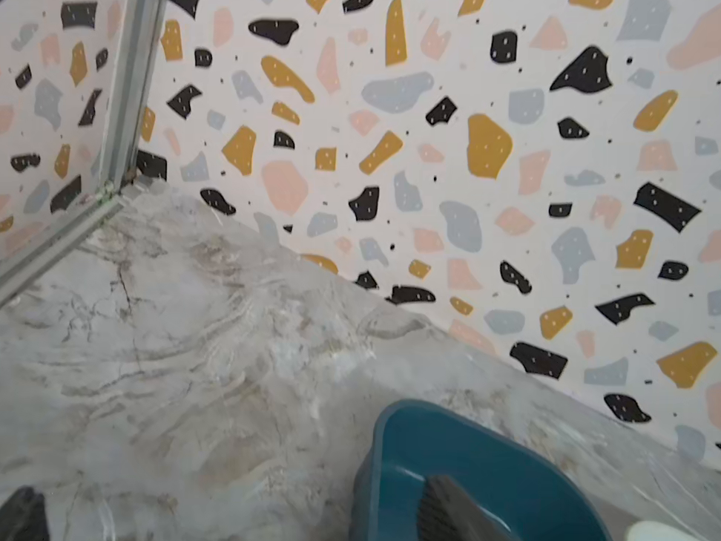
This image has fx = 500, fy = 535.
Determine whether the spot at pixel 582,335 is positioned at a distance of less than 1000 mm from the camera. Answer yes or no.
yes
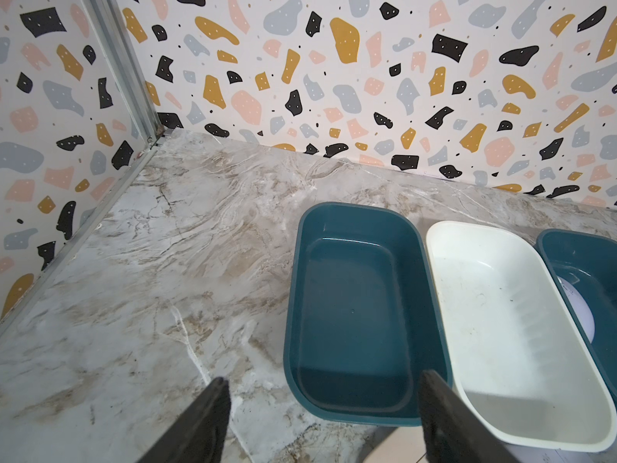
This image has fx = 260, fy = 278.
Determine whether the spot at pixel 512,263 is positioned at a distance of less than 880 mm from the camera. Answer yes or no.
yes
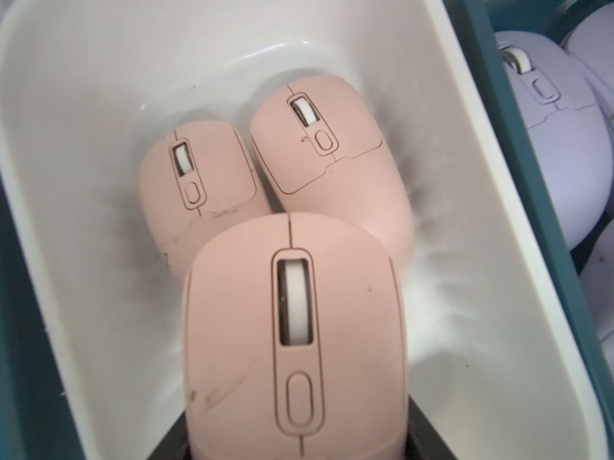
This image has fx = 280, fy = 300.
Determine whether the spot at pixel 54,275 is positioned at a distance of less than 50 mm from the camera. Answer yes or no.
no
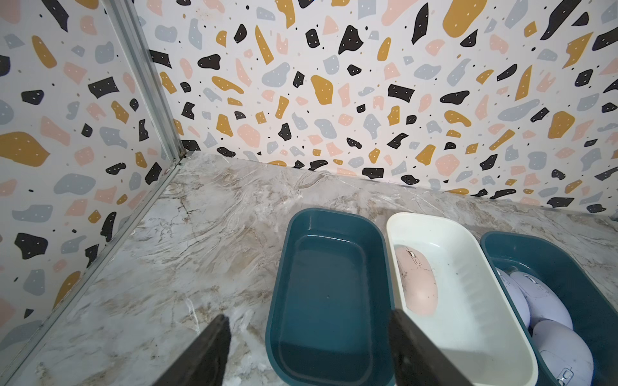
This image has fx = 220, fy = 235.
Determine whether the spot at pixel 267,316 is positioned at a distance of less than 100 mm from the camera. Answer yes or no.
no
